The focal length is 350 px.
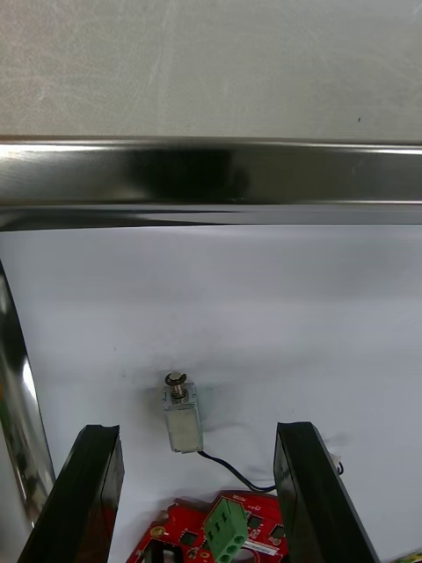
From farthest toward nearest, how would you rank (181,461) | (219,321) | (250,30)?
(181,461) → (219,321) → (250,30)

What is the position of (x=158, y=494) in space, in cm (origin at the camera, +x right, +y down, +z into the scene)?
(-1.8, 9.0, 13.8)

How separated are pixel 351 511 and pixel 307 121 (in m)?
0.091

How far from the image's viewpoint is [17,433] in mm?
114

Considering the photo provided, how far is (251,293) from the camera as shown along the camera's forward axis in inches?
4.18

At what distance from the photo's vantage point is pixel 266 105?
8.8 centimetres

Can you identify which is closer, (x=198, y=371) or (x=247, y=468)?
(x=198, y=371)

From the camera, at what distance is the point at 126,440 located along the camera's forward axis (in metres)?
0.126

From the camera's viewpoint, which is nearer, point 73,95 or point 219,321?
point 73,95

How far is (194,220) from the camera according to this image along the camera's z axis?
0.091 meters

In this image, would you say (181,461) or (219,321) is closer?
(219,321)

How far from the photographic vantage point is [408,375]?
0.407 feet

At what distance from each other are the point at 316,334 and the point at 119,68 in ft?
0.315

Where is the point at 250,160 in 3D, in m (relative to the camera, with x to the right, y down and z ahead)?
(0.009, -0.020, 0.063)

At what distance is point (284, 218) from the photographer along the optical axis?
0.297ft

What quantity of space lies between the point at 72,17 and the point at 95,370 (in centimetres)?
9.7

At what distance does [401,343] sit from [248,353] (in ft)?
0.175

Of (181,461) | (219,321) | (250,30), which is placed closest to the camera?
(250,30)

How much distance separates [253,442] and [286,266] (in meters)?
0.073

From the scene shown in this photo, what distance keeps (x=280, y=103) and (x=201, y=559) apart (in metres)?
0.176

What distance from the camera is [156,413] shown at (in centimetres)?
12.2

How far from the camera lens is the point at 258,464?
0.136m

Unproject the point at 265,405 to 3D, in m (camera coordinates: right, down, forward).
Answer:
(0.023, 0.048, 0.124)
